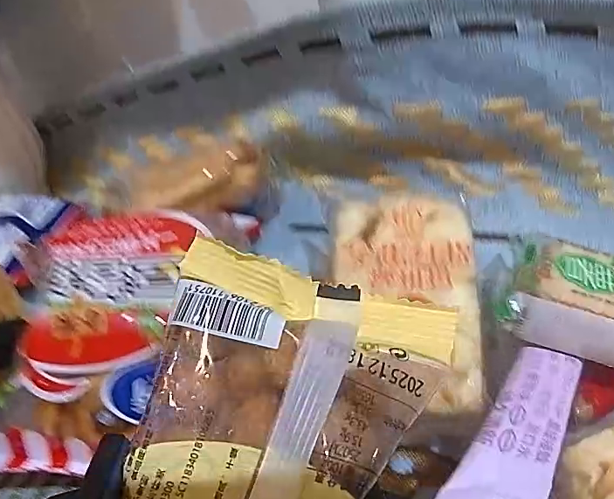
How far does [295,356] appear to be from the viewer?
104 mm

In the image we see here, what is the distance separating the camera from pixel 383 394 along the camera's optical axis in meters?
0.100

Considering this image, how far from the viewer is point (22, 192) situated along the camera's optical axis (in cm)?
34.7

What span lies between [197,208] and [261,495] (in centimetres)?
13.5

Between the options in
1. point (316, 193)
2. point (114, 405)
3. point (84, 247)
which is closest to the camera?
point (114, 405)

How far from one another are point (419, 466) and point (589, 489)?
0.058 m

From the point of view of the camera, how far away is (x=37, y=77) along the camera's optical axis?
16.45 inches

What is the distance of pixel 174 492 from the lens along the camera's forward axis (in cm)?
9.5

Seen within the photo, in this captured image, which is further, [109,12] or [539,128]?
[109,12]

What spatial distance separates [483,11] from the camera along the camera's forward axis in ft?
0.681

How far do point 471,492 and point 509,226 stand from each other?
0.452 feet

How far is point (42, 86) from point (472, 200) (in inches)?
14.87

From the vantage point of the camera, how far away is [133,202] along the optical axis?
21.3 cm

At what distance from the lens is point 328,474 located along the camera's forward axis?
0.091 metres

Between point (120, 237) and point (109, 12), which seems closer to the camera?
point (120, 237)

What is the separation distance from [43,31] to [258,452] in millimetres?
422

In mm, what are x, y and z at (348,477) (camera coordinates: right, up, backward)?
(8, -41, -91)

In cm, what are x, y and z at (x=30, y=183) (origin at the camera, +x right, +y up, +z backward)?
(-19.9, 5.3, -35.4)

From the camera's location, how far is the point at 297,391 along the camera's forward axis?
0.100 m

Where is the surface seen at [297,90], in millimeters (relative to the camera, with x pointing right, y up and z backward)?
(-3, 80, -263)

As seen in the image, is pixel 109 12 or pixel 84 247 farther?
pixel 109 12

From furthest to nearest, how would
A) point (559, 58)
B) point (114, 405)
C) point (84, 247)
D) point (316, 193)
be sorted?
1. point (316, 193)
2. point (559, 58)
3. point (84, 247)
4. point (114, 405)

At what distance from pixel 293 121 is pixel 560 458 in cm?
19.9
